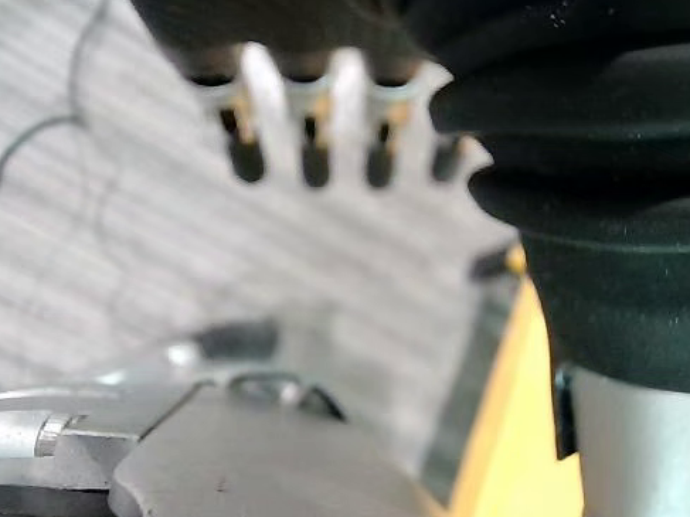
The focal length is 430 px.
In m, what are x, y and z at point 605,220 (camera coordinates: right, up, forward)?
(0.034, 0.005, 0.058)

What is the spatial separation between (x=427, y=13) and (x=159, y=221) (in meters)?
0.55

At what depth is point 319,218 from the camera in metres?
0.63

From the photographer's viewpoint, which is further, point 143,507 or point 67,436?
point 67,436

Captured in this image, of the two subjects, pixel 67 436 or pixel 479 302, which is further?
pixel 479 302

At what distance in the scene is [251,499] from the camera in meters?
0.12

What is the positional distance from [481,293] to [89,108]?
0.62 metres

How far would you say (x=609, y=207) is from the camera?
5.8 centimetres

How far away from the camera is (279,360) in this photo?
0.56m

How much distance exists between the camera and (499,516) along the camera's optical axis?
1.354ft

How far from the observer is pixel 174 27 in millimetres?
83

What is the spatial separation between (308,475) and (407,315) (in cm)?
52.1

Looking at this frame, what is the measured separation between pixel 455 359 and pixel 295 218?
0.33 meters

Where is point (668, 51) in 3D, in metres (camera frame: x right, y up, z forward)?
(0.033, 0.021, 0.046)

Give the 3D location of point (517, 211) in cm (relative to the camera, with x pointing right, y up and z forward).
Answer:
(2.8, 0.7, 6.9)

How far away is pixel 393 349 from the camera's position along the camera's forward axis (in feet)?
2.04

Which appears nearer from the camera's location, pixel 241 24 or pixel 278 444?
pixel 241 24

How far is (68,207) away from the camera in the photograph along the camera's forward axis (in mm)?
501

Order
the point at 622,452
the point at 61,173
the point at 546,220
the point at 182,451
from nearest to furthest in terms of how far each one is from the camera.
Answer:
the point at 546,220 < the point at 622,452 < the point at 182,451 < the point at 61,173

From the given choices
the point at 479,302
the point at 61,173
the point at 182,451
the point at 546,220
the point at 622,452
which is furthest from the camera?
the point at 479,302

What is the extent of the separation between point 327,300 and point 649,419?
1.732 ft

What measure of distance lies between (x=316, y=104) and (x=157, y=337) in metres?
0.47

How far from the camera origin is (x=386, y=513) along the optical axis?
0.12 m
